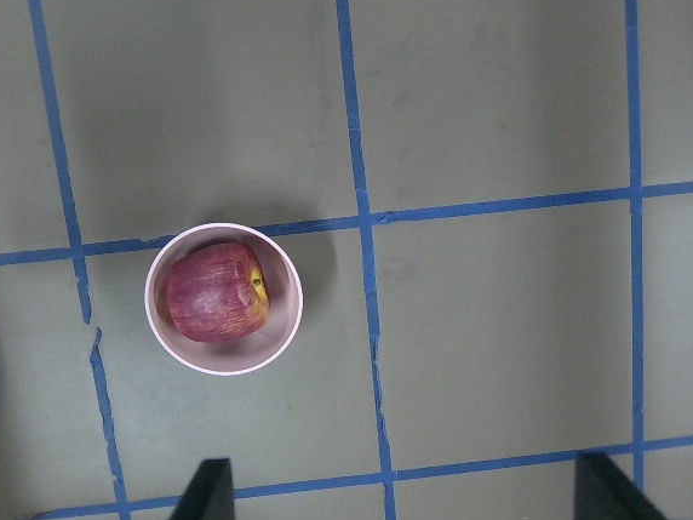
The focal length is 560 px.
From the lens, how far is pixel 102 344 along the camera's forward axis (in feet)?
1.620

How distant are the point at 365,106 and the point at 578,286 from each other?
9.58 inches

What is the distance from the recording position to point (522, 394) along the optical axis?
20.00 inches

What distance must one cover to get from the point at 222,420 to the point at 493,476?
257mm

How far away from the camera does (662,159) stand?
1.568 ft

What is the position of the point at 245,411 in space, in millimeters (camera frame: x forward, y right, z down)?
(507, -91, 137)

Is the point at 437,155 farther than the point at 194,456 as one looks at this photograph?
No

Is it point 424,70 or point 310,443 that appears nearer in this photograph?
point 424,70

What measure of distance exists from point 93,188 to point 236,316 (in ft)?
0.545

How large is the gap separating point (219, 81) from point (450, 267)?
0.246m

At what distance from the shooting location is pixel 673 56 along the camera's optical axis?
1.524 feet

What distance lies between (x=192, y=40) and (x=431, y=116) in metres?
0.203

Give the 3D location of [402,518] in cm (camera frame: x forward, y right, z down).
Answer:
(52.6, 5.3, 24.3)

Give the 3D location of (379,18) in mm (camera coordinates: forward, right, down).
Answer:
(455, 27, -194)

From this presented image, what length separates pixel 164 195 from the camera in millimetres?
475

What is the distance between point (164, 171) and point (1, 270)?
0.163 meters

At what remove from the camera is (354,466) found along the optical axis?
51.7 centimetres

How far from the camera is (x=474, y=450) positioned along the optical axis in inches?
20.33

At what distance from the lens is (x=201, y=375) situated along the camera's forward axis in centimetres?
50.2

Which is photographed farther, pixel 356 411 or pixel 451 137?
pixel 356 411

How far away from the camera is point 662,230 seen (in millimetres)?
487
